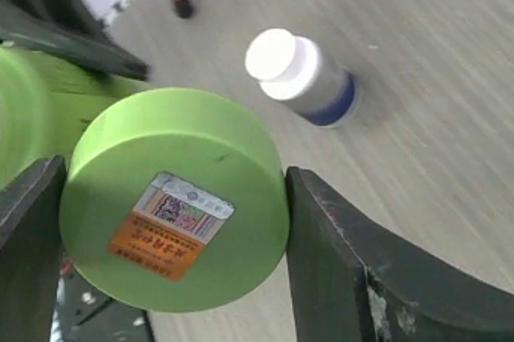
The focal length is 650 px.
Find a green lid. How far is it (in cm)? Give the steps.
Pixel: (176, 203)
Edges: (62, 200), (286, 200)
Size in pixels = 286 - 62 = 224 px
Actual size: about 4.6 cm
Depth = focal length * actual size / size in pixels = 650 * 4.6 / 224 = 13.3 cm
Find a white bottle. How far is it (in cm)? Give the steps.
Pixel: (307, 83)
Edges: (250, 43), (353, 108)
Size in pixels = sqrt((353 - 250)^2 + (108 - 43)^2) = 122 px
Actual size: about 9.4 cm
Depth = focal length * actual size / size in pixels = 650 * 9.4 / 122 = 50.1 cm
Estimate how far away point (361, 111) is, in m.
0.49
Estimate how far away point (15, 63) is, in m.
0.18
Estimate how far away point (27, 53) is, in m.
0.20
